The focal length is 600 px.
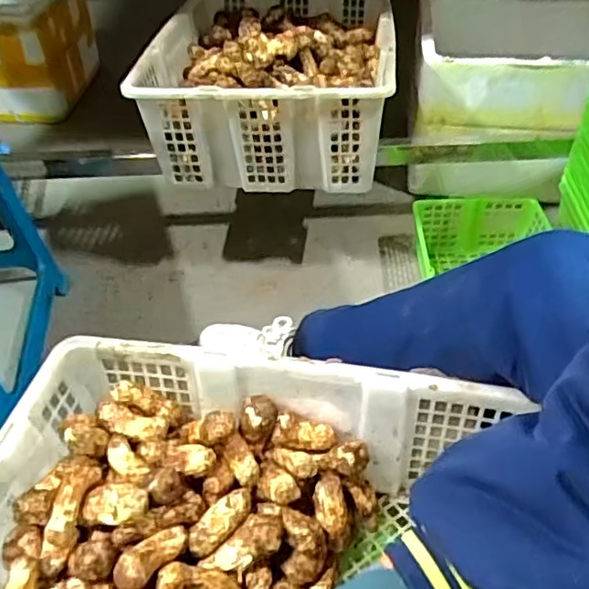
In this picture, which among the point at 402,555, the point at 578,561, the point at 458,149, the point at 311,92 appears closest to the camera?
the point at 578,561

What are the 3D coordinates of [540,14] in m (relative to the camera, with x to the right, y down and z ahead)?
(0.458, -0.524, 1.074)

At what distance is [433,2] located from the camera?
1.052 metres

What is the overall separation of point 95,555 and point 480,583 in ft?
1.012

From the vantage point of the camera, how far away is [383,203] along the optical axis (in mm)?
1138

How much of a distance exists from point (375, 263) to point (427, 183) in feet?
0.805

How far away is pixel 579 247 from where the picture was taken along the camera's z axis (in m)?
0.465

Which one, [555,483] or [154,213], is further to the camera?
[154,213]

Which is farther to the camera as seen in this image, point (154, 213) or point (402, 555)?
point (154, 213)

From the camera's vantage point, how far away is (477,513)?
32.8 cm

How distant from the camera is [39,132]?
1164 mm

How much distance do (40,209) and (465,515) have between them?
91.7cm

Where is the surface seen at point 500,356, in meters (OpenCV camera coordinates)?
(0.175, 0.052, 0.502)

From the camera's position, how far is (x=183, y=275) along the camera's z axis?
39.18 inches

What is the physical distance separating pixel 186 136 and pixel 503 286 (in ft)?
1.530

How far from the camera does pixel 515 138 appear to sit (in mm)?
945

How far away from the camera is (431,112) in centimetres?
102.1

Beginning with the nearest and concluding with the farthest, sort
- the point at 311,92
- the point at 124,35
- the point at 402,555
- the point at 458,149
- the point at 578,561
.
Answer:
the point at 578,561, the point at 402,555, the point at 311,92, the point at 458,149, the point at 124,35

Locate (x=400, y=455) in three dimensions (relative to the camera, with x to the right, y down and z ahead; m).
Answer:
(0.107, 0.161, 0.604)

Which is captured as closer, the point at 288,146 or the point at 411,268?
the point at 288,146

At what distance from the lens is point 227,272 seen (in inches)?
39.71

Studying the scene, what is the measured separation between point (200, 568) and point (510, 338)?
321 millimetres

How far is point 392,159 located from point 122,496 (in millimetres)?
668
